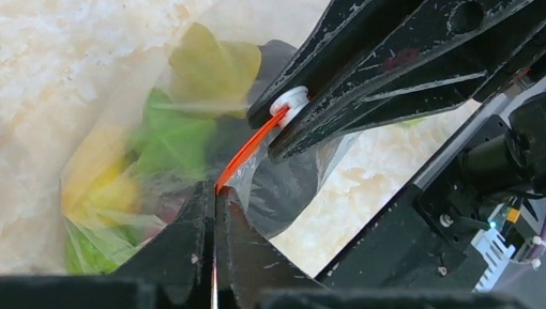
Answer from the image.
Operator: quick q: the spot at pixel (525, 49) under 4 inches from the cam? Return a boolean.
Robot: False
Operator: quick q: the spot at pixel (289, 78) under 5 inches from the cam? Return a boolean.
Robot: False
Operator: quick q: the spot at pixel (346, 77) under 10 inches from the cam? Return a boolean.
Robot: True
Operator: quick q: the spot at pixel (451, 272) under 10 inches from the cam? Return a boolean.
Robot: False
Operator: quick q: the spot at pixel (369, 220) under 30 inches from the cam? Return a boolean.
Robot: True
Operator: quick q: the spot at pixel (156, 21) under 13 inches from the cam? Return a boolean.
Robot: False
